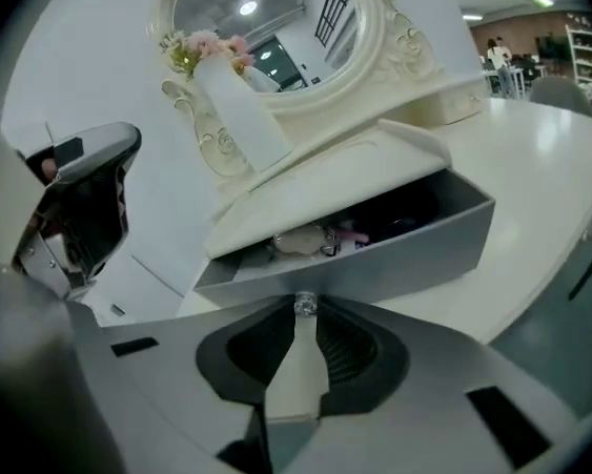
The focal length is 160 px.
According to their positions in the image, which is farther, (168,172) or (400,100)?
(168,172)

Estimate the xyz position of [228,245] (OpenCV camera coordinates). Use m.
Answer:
(-0.069, 0.009, 0.159)

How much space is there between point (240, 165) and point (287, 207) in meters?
0.297

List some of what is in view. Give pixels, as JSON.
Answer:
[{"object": "drawer", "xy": [394, 256]}]

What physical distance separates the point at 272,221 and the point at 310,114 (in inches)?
11.86

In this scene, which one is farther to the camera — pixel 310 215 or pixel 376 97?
pixel 376 97

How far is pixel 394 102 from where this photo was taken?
0.195 meters

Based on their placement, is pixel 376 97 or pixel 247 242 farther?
pixel 376 97

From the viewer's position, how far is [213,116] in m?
0.283

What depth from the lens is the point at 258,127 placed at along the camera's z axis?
9.75 inches

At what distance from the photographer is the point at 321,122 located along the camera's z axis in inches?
11.91

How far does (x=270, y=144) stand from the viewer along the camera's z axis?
26.4cm

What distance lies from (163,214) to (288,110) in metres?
0.501

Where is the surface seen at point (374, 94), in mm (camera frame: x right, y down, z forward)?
(175, -325, 253)

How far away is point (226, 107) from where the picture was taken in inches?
8.99

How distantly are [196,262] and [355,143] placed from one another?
25.93 inches

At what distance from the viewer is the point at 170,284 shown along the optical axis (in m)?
0.609

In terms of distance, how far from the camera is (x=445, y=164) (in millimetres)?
66
